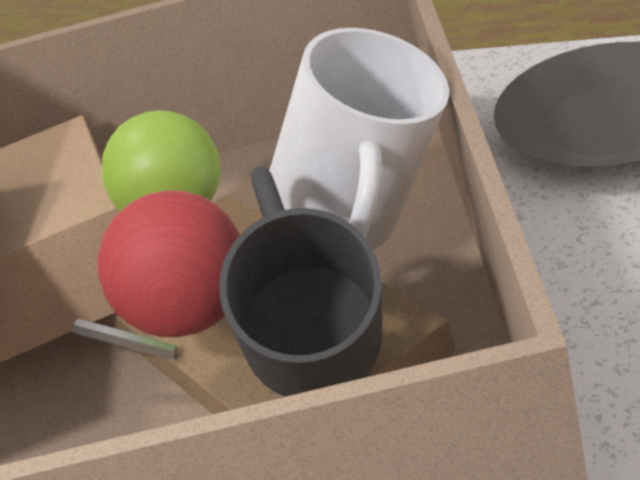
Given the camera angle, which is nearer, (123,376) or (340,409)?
(340,409)

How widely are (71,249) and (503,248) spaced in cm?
25.4

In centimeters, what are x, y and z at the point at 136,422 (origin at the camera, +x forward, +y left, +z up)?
(62.1, 9.8, -9.7)

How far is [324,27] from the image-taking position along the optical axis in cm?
77.0

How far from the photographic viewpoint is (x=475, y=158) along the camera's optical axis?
0.531 metres

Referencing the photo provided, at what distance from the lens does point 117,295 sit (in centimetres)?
54.1

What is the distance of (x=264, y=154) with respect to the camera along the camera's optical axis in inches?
31.64

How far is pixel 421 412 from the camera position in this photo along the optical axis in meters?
0.437

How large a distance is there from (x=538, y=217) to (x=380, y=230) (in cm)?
12.2

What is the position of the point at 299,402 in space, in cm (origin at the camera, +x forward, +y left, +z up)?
(43.4, 0.8, -6.1)

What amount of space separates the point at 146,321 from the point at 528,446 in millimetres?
191

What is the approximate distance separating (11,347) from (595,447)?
0.318m

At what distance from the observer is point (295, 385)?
1.757 ft

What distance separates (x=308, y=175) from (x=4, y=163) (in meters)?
0.242

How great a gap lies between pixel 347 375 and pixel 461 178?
0.170 meters

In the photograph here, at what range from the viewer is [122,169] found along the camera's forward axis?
0.597 m

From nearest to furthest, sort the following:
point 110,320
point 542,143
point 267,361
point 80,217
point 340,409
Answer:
point 340,409
point 267,361
point 80,217
point 110,320
point 542,143

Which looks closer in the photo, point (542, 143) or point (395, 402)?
point (395, 402)

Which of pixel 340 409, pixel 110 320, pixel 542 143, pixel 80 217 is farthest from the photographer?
pixel 542 143

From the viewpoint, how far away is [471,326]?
2.025 ft

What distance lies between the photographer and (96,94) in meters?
0.784

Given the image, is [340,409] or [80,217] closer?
[340,409]

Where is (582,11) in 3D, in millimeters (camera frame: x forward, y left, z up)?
(2367, -534, 465)
